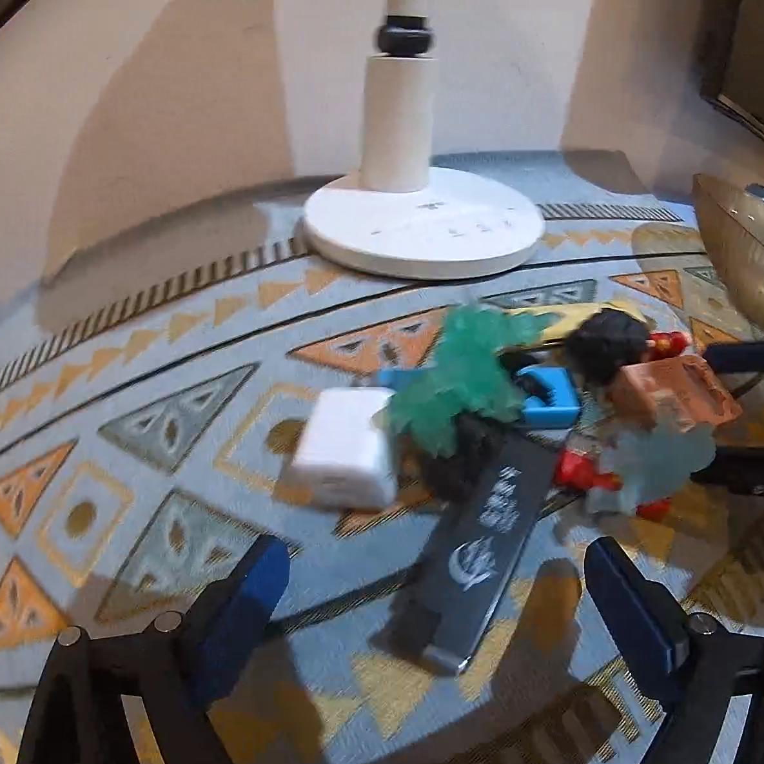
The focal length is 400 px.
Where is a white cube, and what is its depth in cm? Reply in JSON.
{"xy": [343, 455], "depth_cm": 10.7}
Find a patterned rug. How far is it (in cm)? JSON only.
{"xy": [121, 446], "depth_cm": 13.0}
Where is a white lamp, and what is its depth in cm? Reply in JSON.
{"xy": [400, 216], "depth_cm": 21.3}
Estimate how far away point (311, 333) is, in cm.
17.3
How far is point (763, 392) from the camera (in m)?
0.184
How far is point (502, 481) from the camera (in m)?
0.123
